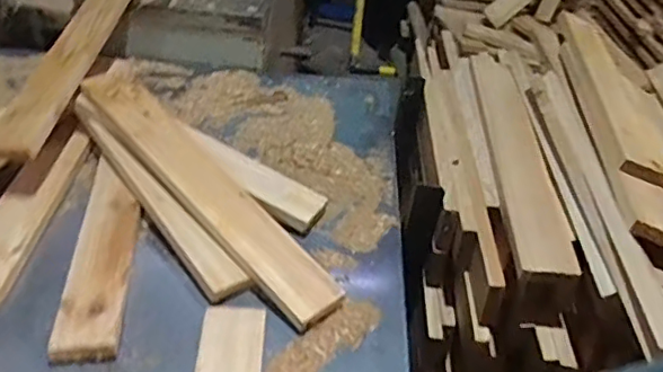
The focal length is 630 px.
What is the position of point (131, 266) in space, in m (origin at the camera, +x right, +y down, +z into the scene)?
(-0.249, 0.100, 0.786)

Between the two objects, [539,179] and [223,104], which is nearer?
[539,179]

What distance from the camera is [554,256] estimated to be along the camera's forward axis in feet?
2.49

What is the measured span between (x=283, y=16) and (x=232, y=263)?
1.16 meters

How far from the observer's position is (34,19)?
1.26m

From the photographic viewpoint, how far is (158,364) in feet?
2.25

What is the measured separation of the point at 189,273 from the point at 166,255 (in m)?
0.06

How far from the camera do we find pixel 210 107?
3.686ft

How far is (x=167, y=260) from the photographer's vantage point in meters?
0.81

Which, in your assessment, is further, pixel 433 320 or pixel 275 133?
pixel 275 133

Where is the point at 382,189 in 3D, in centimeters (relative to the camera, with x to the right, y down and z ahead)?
(7.9, 0.6, 97.6)

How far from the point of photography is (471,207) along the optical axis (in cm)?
84.8

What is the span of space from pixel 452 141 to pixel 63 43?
648 millimetres

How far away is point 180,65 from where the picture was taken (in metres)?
1.25

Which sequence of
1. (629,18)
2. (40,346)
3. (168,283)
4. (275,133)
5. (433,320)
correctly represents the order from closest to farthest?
(40,346) < (168,283) < (433,320) < (275,133) < (629,18)

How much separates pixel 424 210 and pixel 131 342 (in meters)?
0.41

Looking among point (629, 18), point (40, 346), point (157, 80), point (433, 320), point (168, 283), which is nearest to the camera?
point (40, 346)

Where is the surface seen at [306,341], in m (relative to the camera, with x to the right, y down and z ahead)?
(-0.029, 0.179, 0.728)

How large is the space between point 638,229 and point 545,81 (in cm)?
34.7

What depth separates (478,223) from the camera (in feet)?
2.67

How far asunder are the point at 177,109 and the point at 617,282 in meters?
0.76

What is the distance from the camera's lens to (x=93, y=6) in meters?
1.11

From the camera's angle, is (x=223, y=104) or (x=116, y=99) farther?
(x=223, y=104)
